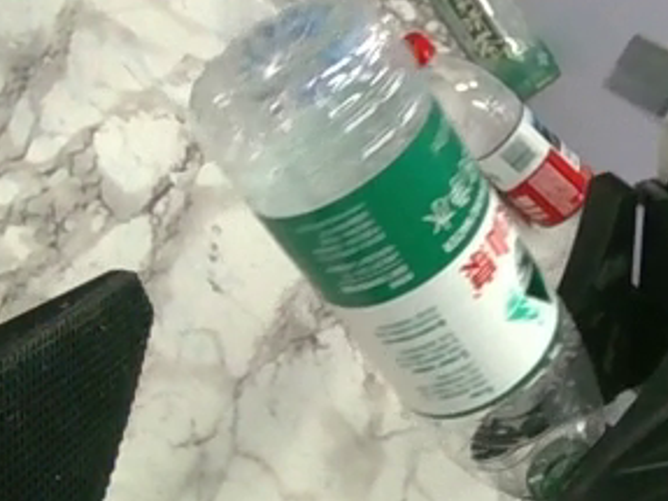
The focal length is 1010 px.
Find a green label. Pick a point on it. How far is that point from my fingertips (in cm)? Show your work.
Where the fingertips would meet: pixel (429, 290), depth ≈ 14.9 cm
Green label: pixel (378, 238), depth ≈ 27.9 cm
Ahead = object depth - fingertip depth = 27.9 - 14.9 = 13.0 cm
Right of the fingertips ≈ -2.1 cm
Down from the fingertips ≈ 0.2 cm
Straight-line distance = √(ahead² + right² + down²) = √(13.0² + (-2.1)² + 0.2²) = 13.2 cm
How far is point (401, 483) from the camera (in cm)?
59.4
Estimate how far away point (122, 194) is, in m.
0.534
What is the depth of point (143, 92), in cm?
58.0
